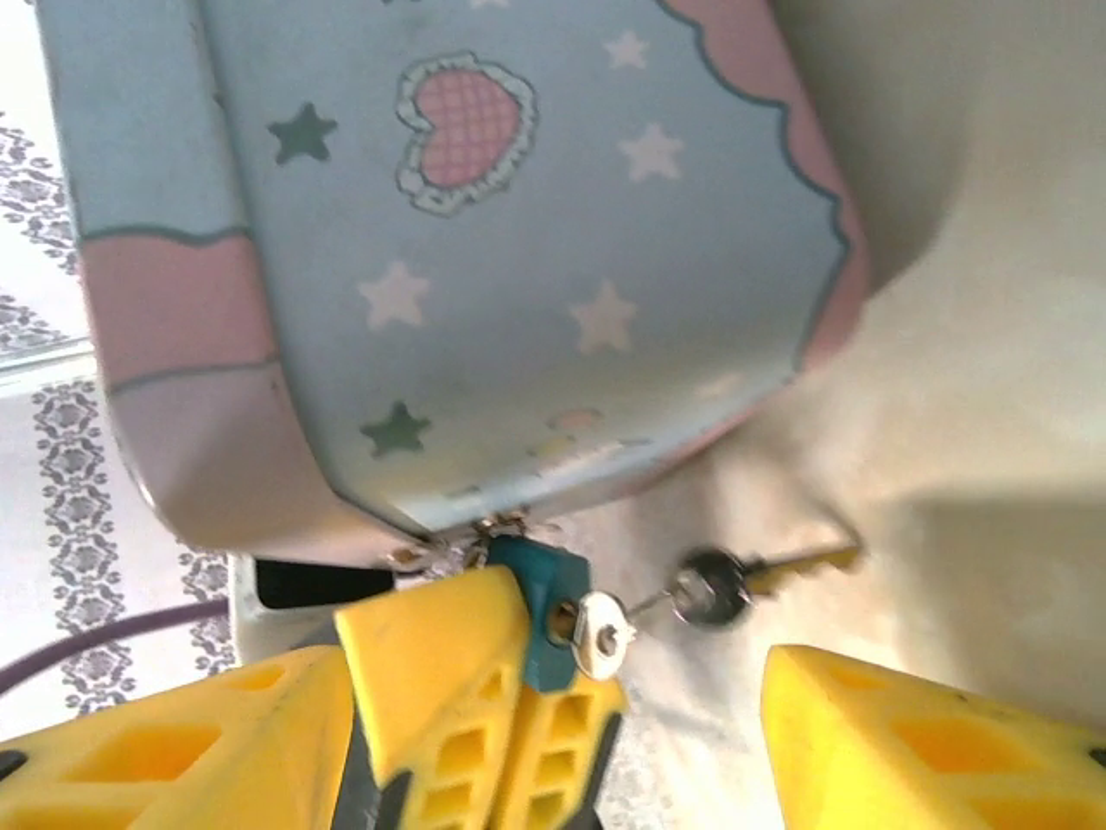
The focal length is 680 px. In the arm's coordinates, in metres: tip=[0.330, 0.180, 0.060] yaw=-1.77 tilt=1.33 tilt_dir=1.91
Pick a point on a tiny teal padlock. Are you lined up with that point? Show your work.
Tiny teal padlock: pixel (546, 606)
Where the gripper would land if lowered vertically: (873, 580)
Gap right in the picture ≈ -0.017 m
Gap up in the picture ≈ -0.021 m
Picture right, in the arm's axes = (cos(yaw), sin(yaw)) = (cos(-1.77), sin(-1.77)) = (-0.198, -0.980)
Picture up, in the arm's axes = (-sin(yaw), cos(yaw)) = (0.980, -0.198)
Move = gap right * picture right + gap up * picture up = -0.017 * (-0.198, -0.980) + (-0.021) * (0.980, -0.198) = (-0.017, 0.021) m
Target = tip + move = (0.330, 0.180) + (-0.017, 0.021) = (0.313, 0.201) m
Length of the move = sqrt((-0.017)^2 + 0.021^2) = 0.027 m
Lined up (within 0.02 m)? 0.027 >= 0.02, so no
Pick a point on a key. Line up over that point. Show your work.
Key: pixel (600, 635)
Where the gripper would land if lowered vertically: (873, 580)
Gap right in the picture ≈ -0.010 m
Gap up in the picture ≈ -0.021 m
Picture right, in the arm's axes = (cos(yaw), sin(yaw)) = (cos(-1.77), sin(-1.77)) = (-0.198, -0.980)
Picture up, in the arm's axes = (-sin(yaw), cos(yaw)) = (0.980, -0.198)
Move = gap right * picture right + gap up * picture up = -0.010 * (-0.198, -0.980) + (-0.021) * (0.980, -0.198) = (-0.019, 0.014) m
Target = tip + move = (0.330, 0.180) + (-0.019, 0.014) = (0.311, 0.194) m
Length of the move = sqrt((-0.019)^2 + 0.014^2) = 0.024 m
Lined up before moving (within 0.02 m)? 0.024 >= 0.02, so no
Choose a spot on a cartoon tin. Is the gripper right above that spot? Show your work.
Cartoon tin: pixel (467, 260)
Where the gripper would land if lowered vertically: (873, 580)
Gap right in the picture ≈ -0.029 m
Gap up in the picture ≈ 0.051 m
Picture right, in the arm's axes = (cos(yaw), sin(yaw)) = (cos(-1.77), sin(-1.77)) = (-0.198, -0.980)
Picture up, in the arm's axes = (-sin(yaw), cos(yaw)) = (0.980, -0.198)
Move = gap right * picture right + gap up * picture up = -0.029 * (-0.198, -0.980) + 0.051 * (0.980, -0.198) = (0.056, 0.018) m
Target = tip + move = (0.330, 0.180) + (0.056, 0.018) = (0.386, 0.198) m
Length of the move = sqrt(0.056^2 + 0.018^2) = 0.059 m
Lined up (within 0.02 m)? 0.059 >= 0.02, so no
